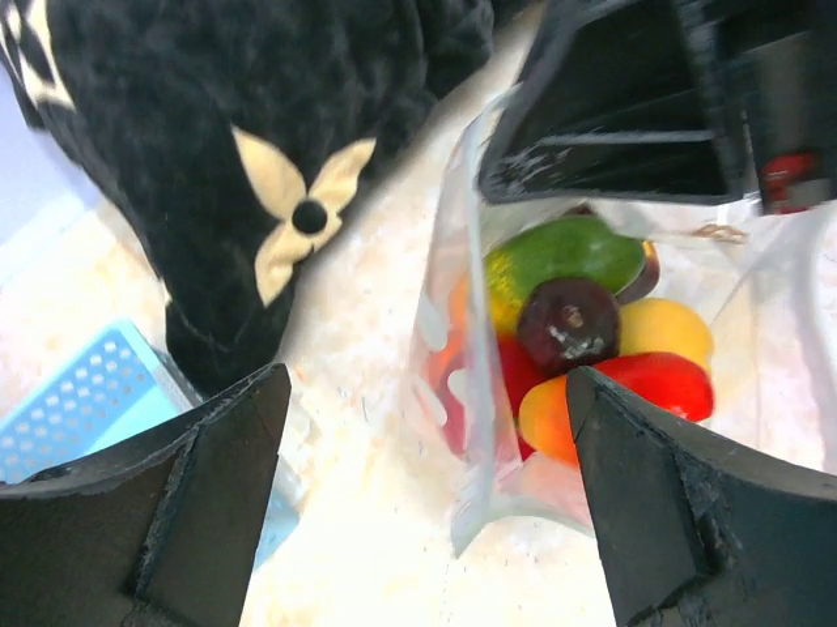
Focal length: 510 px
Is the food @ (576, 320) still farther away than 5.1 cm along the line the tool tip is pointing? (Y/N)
Y.
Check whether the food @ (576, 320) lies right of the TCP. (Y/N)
Y.
